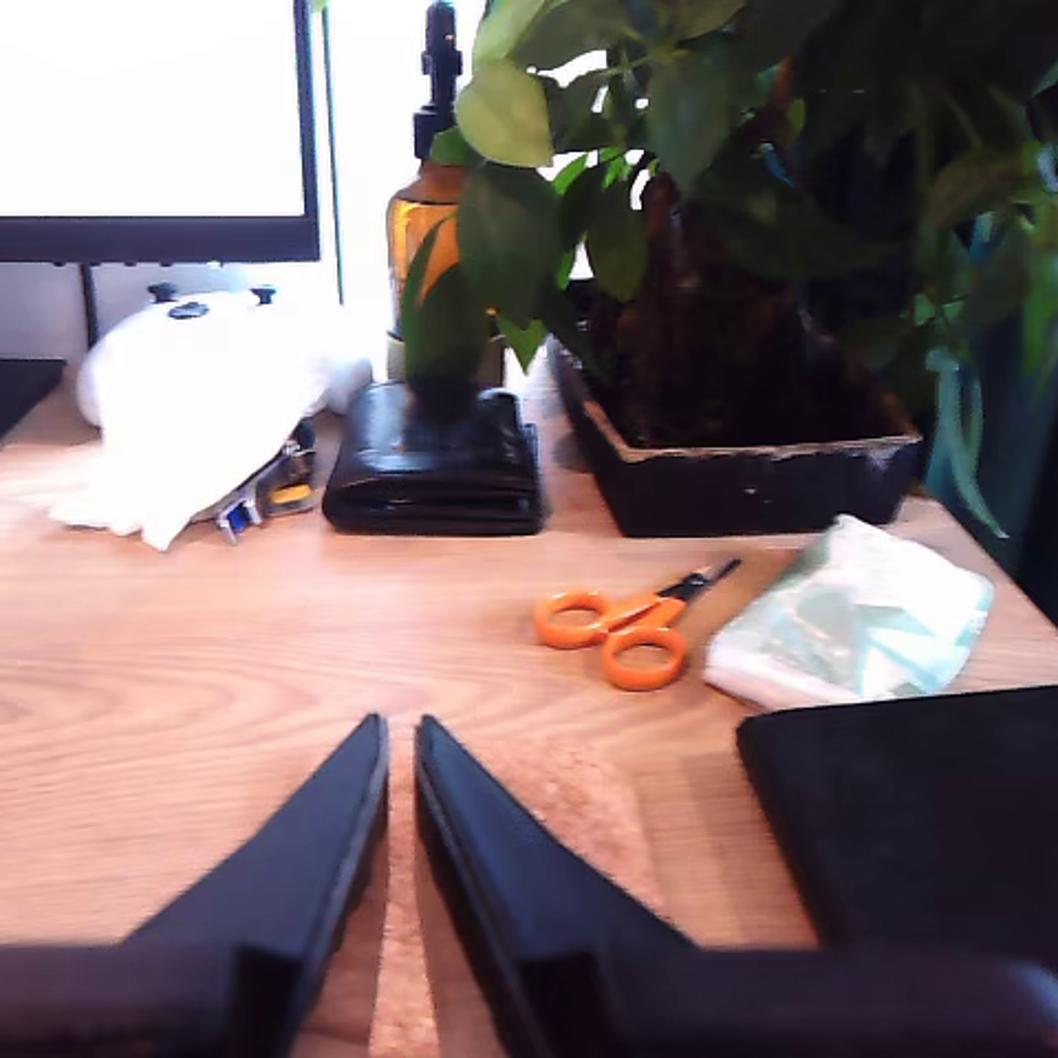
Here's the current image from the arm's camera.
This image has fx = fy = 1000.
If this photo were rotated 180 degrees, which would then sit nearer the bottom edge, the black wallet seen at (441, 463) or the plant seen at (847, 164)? the plant
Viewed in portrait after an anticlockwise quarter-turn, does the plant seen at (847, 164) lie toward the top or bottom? top
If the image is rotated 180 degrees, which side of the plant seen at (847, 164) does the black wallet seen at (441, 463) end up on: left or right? right
